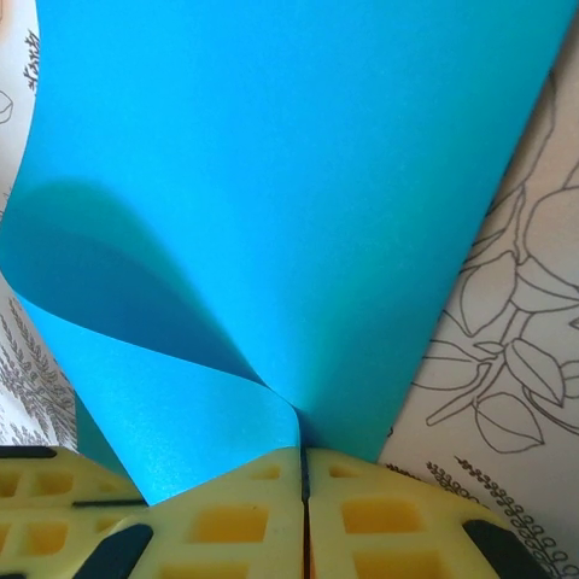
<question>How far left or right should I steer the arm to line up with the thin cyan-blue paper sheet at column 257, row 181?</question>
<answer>Left 0.8cm</answer>
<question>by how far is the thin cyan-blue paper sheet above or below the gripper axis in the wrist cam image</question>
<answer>Up 5.6cm</answer>
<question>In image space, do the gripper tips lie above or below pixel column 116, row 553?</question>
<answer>Above</answer>
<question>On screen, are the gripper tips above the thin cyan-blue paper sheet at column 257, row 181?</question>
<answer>No</answer>
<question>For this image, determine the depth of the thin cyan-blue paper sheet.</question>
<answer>7.2cm</answer>
